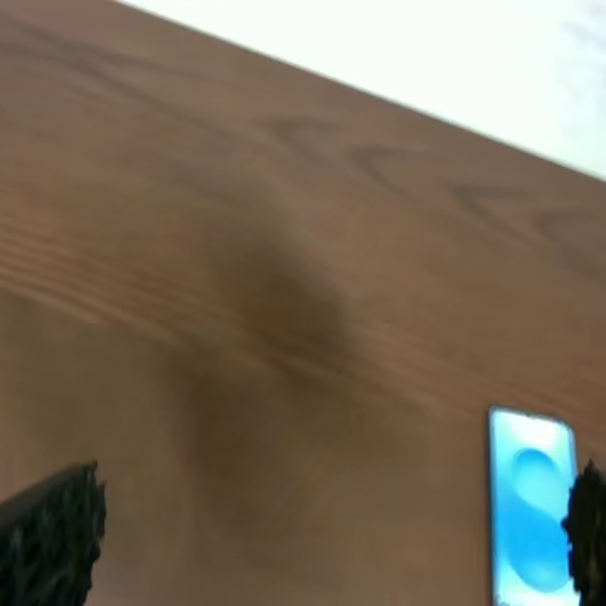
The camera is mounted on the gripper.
Input: How far to the left or right of where the gripper is pointing is the phone? Answer in a sentence.
Output: The horizontal offset in the image from the tool tip to the phone is 152 mm right.
Input: In the direction the gripper is pointing, how far off is the phone? Answer in a sentence.
Output: The remaining forward travel before the fingers are even with the phone is 272 mm.
